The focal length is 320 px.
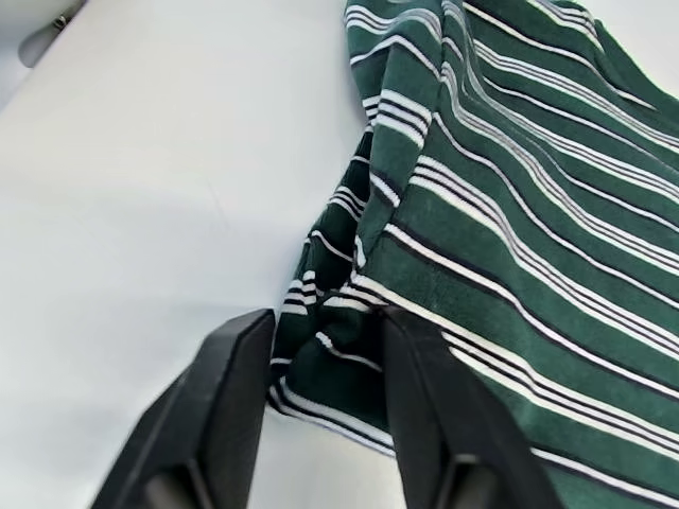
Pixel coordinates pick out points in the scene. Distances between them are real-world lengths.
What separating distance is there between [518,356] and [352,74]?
128 millimetres

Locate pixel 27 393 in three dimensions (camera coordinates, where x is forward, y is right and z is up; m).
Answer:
(0.091, -0.089, -0.034)

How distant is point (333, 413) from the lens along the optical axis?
90 mm

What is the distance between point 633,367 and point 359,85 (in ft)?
0.527

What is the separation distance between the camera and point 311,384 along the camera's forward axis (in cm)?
9.0

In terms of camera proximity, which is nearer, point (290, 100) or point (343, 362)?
point (343, 362)

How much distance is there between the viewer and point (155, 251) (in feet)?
0.355

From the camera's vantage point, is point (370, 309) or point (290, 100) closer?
point (370, 309)

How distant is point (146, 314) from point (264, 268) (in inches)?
1.55

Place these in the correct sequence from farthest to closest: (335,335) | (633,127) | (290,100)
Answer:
(633,127), (290,100), (335,335)

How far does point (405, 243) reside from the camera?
0.101 m

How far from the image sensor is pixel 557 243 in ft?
0.453

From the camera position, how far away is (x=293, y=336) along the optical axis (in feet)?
0.312

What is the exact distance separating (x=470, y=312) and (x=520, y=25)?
0.179 m

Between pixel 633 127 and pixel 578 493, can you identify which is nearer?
pixel 578 493

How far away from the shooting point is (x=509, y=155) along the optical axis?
0.136 m

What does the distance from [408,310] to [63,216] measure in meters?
0.116

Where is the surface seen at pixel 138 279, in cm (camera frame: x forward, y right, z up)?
(10.5, -6.5, -0.1)

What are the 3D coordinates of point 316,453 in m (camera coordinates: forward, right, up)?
(0.101, -0.006, -0.055)

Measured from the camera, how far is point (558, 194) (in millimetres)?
147

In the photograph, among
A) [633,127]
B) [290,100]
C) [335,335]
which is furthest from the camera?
[633,127]

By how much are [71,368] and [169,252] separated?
4.4 cm

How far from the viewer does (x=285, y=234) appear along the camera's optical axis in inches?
4.59
